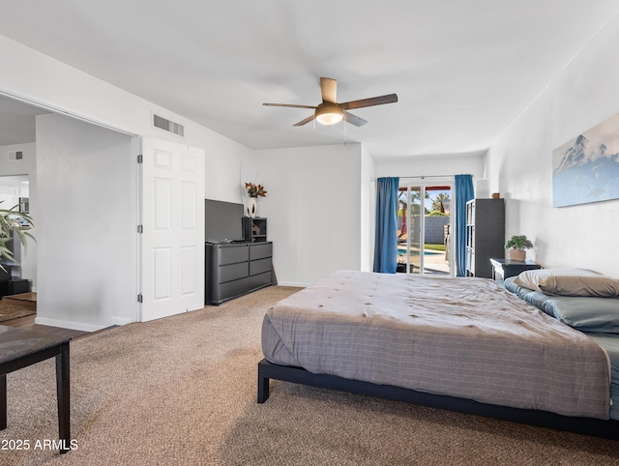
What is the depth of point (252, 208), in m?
5.660
